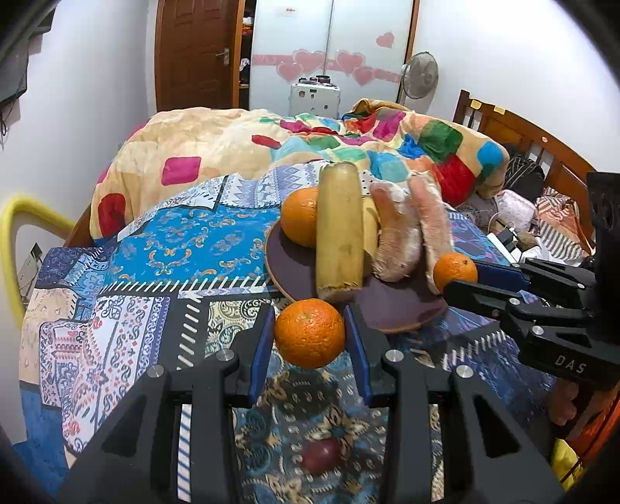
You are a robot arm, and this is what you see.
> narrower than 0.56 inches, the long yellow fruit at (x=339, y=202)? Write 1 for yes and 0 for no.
0
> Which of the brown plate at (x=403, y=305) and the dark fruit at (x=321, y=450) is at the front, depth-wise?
The dark fruit
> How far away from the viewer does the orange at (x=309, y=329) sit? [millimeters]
Roughly 104 millimeters
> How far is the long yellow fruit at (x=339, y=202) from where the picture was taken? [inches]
Roughly 6.9 inches
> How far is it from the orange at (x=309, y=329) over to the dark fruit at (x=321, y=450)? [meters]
Roughly 0.077 meters
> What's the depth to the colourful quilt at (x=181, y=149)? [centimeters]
Roughly 48.1 centimeters
